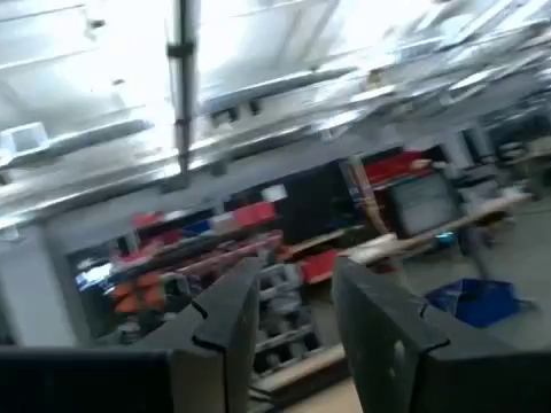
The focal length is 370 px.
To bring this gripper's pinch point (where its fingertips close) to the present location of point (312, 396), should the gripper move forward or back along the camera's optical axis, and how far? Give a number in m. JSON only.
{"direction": "forward", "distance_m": 0.601}

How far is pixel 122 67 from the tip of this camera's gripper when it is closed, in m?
3.432

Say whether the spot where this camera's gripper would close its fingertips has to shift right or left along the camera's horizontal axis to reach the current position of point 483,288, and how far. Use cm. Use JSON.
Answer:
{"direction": "right", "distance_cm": 147.7}

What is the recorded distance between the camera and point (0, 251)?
4.035 meters

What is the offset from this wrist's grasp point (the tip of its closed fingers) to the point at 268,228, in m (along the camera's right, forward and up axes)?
(-0.058, 2.382, -0.130)

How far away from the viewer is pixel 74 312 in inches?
156.17

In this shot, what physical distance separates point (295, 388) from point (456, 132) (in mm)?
4508

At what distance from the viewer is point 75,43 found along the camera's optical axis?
8.869ft

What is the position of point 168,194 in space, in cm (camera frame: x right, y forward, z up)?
(-126.3, 430.8, 14.2)

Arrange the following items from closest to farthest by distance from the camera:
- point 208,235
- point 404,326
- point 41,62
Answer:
point 404,326 < point 208,235 < point 41,62

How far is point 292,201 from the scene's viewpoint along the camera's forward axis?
13.078 feet

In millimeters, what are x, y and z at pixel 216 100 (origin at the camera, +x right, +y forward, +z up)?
(-608, 3776, 1085)

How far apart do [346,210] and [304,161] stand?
0.827 m

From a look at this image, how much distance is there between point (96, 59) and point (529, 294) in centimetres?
374.3

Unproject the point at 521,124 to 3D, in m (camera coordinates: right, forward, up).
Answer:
(2.909, 4.515, 0.972)

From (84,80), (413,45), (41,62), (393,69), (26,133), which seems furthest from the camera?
(393,69)

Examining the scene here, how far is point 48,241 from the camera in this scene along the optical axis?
4127 millimetres

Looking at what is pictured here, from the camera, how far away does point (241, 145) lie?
165.50 inches

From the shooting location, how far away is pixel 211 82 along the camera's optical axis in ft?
12.238

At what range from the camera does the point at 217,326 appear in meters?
0.064

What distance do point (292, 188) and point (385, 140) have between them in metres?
1.356

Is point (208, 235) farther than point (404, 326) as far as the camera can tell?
Yes

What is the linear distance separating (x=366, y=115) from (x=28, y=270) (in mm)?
4316

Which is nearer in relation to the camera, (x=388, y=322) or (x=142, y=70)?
(x=388, y=322)

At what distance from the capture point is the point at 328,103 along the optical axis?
4397 millimetres

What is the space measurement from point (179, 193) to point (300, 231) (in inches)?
58.56

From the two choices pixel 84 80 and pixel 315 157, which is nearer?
pixel 84 80
